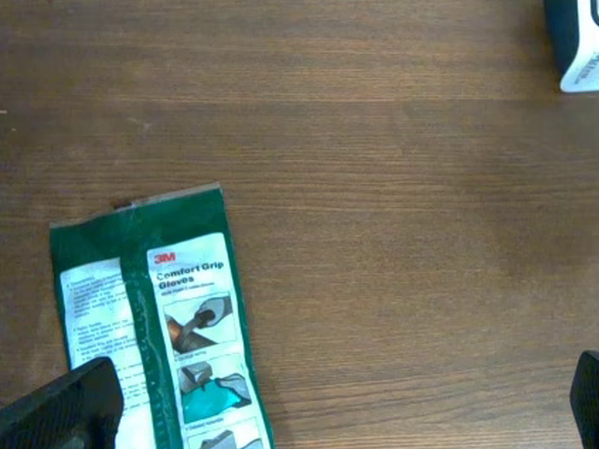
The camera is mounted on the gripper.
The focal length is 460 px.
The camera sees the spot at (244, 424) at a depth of 33.4 centimeters.
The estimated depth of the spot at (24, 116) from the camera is 42.6 centimeters.
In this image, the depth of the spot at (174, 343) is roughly 35.4 centimeters.
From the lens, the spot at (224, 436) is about 33.1 centimeters away.
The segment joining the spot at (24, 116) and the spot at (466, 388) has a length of 43.8 centimeters.
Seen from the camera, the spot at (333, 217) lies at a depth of 38.9 centimeters.
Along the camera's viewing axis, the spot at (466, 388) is 34.9 centimeters out.
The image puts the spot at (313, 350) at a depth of 36.3 centimeters.
